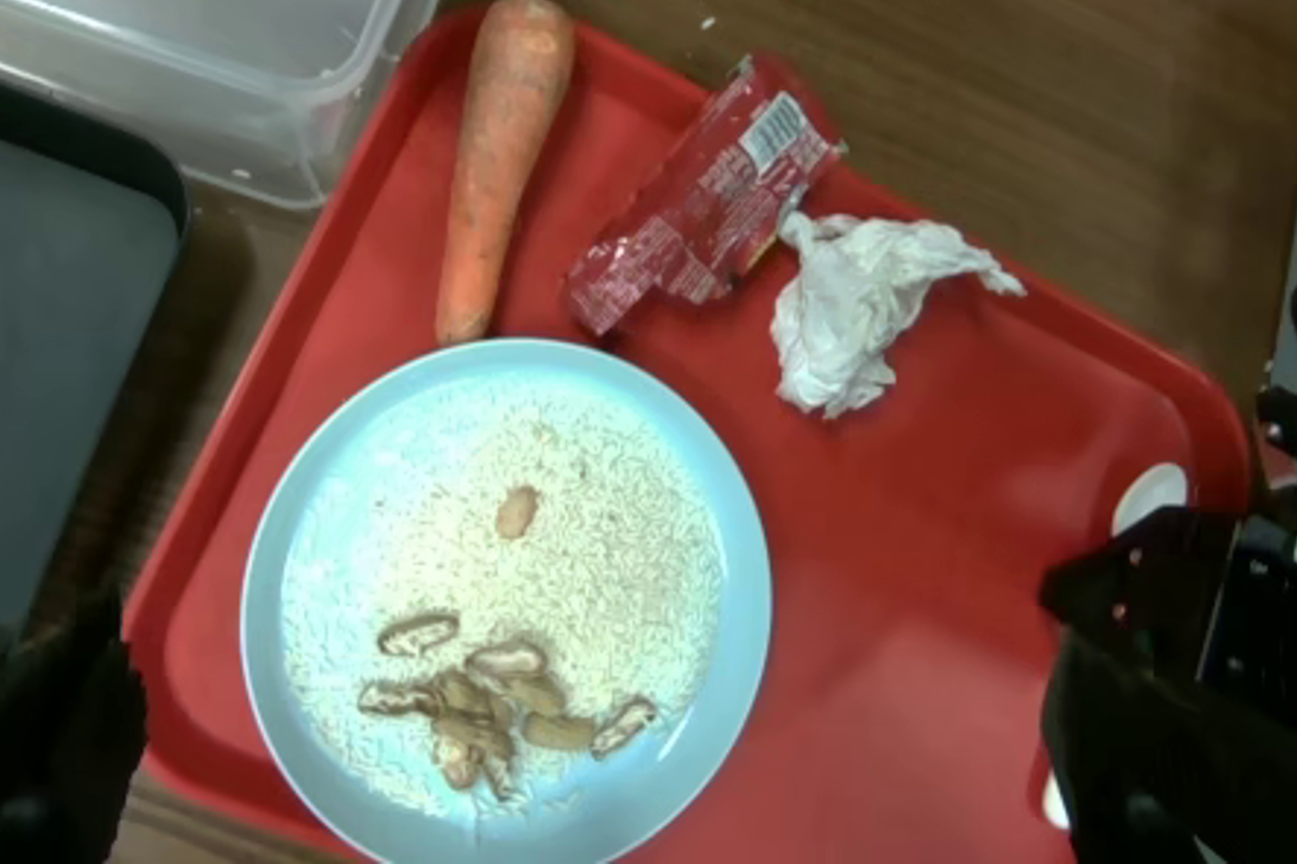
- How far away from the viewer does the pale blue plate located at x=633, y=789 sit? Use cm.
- 34.0cm
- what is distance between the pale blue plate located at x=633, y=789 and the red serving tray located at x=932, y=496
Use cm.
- 16.9cm
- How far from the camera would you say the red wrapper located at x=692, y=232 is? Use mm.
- 354mm
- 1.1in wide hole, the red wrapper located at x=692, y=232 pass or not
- no
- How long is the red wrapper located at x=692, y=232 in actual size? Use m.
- 0.125m
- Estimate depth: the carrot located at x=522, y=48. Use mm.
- 330mm
